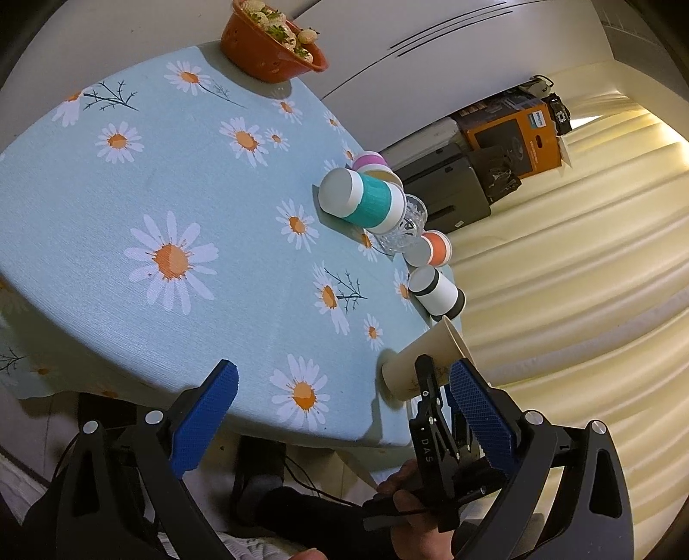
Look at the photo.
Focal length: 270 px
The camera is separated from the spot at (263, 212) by 21.7 cm.
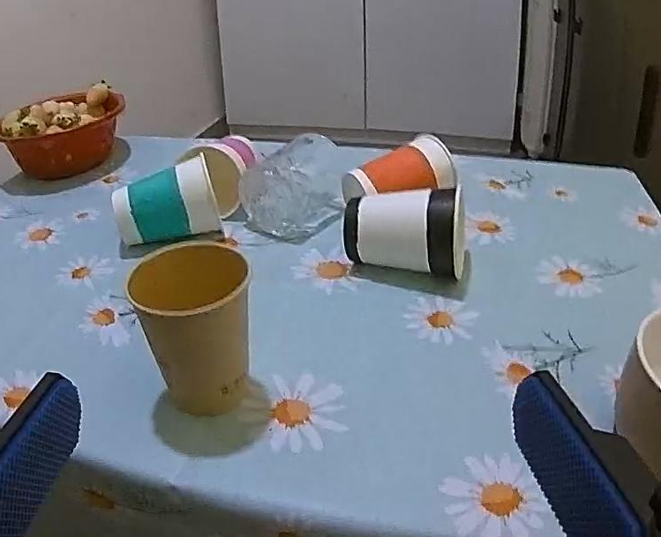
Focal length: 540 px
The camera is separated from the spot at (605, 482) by 7.5 cm.
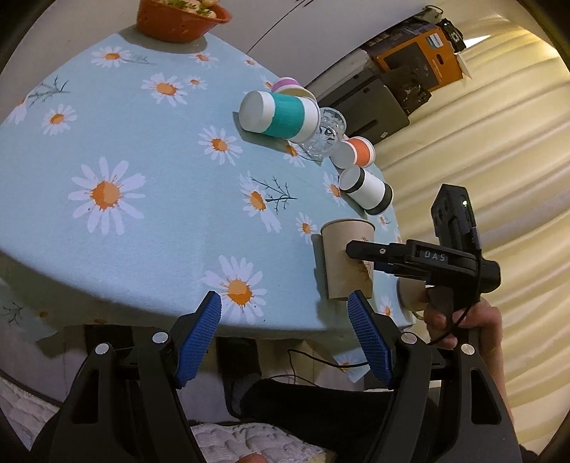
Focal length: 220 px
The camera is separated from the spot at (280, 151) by 29.6 cm.
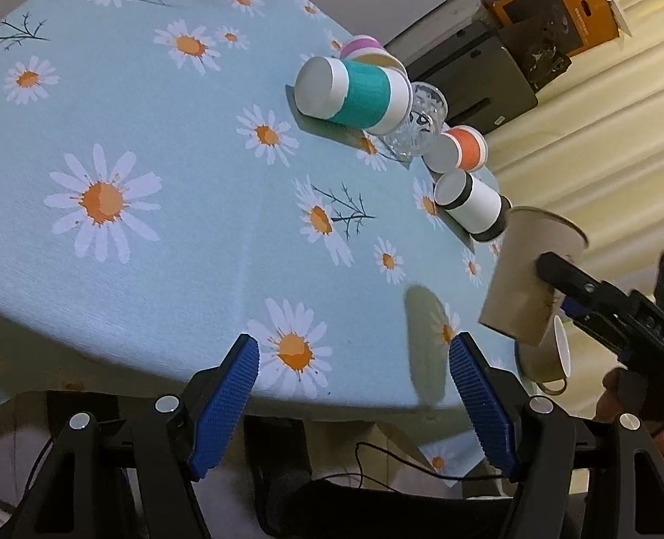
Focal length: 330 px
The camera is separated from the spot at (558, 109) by 99.0 cm.
